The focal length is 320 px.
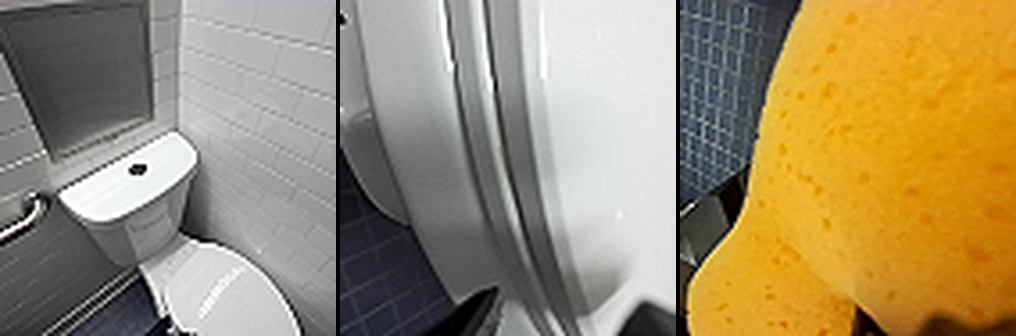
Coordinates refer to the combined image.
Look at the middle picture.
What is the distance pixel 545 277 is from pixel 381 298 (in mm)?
504

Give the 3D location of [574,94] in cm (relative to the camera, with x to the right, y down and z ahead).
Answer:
(2.5, -2.7, 11.9)

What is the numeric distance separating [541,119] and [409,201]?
3.55 inches

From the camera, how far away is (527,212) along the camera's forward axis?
127 mm

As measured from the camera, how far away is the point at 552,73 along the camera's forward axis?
111mm

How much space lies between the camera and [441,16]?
0.123 meters

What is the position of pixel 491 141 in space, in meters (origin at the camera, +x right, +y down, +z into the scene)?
(-0.006, -0.010, 0.125)

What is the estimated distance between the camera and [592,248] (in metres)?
0.135

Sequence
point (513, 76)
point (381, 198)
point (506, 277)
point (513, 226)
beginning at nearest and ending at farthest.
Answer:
1. point (513, 76)
2. point (513, 226)
3. point (506, 277)
4. point (381, 198)

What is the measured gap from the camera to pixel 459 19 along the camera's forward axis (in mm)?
119

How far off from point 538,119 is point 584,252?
0.060 meters

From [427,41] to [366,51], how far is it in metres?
0.037

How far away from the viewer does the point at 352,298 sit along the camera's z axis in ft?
1.717

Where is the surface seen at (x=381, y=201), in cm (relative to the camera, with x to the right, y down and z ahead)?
(-19.7, 5.3, 51.9)

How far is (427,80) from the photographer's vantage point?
135mm

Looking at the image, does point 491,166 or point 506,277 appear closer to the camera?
point 491,166

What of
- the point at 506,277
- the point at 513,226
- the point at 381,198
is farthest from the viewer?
the point at 381,198

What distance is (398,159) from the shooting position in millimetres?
160

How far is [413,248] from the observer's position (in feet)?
1.929

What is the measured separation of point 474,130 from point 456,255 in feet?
0.243

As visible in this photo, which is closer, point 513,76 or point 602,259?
point 513,76
